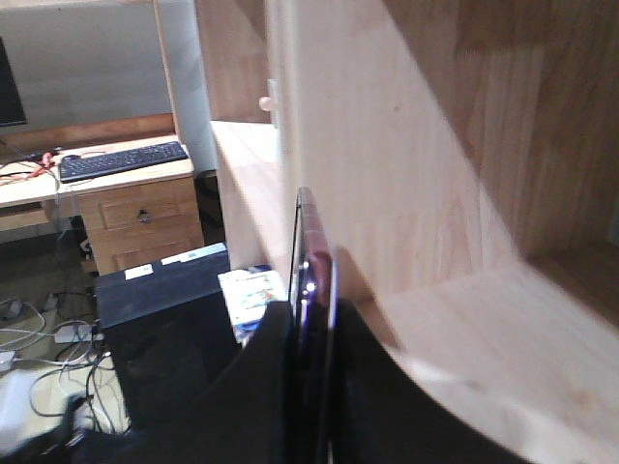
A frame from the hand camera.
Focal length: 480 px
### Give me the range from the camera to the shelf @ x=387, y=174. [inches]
13.5

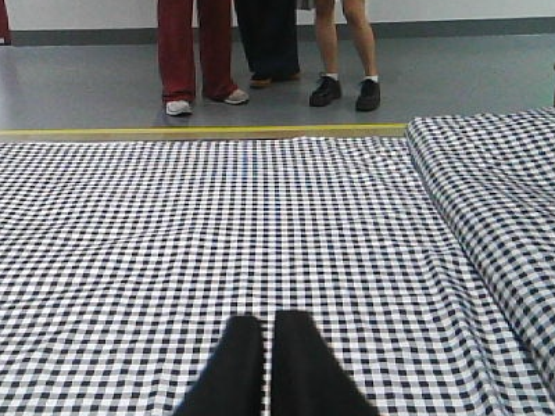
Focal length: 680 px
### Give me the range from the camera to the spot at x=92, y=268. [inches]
40.8

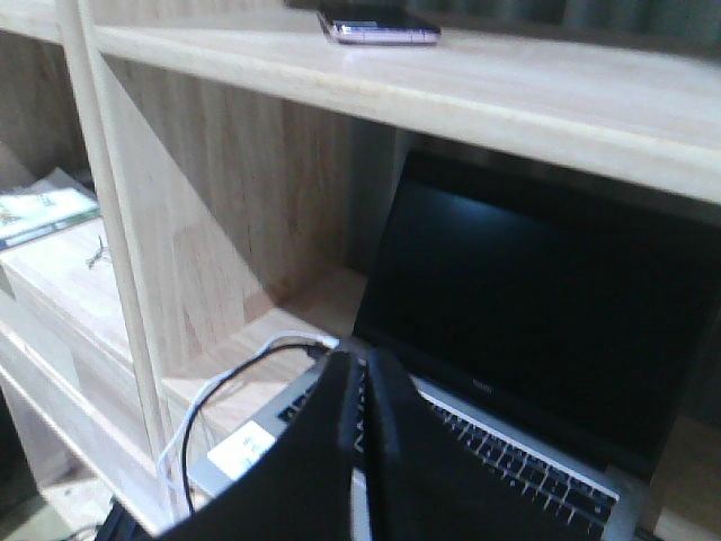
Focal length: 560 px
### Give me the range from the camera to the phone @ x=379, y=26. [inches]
14.8

